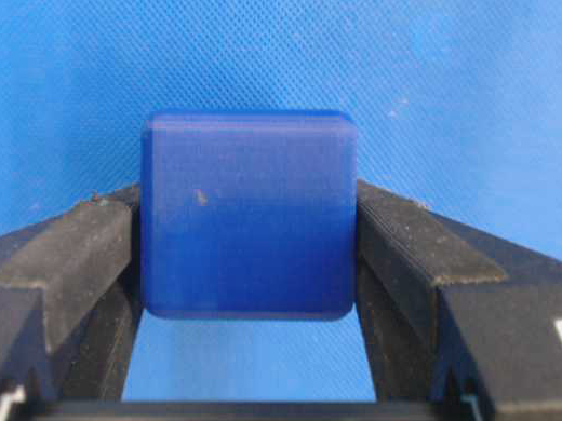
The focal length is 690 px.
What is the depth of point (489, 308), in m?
0.089
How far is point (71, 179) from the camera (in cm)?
17.5
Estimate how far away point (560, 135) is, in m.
0.176
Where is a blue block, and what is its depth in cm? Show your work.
Pixel: (249, 192)
Endpoints: (142, 215), (355, 215)
Size in the image = 355 - 142 = 213 px
True size ≈ 4.1 cm
Distance = focal length · true size / size in the image = 690 · 4.1 / 213 = 13.3 cm
